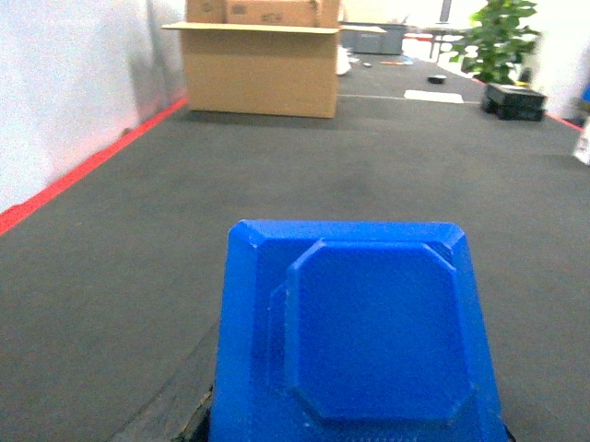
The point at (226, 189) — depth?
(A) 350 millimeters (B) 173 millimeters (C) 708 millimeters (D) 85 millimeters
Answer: (C) 708 millimeters
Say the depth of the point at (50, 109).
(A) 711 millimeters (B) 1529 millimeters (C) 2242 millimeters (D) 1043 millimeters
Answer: (A) 711 millimeters
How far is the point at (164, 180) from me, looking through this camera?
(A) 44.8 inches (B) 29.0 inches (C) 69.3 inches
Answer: (B) 29.0 inches
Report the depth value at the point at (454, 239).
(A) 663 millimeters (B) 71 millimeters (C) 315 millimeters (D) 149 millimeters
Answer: (B) 71 millimeters
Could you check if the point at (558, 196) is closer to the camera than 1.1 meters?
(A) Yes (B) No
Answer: (A) Yes
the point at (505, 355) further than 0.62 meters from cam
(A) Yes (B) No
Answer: (B) No
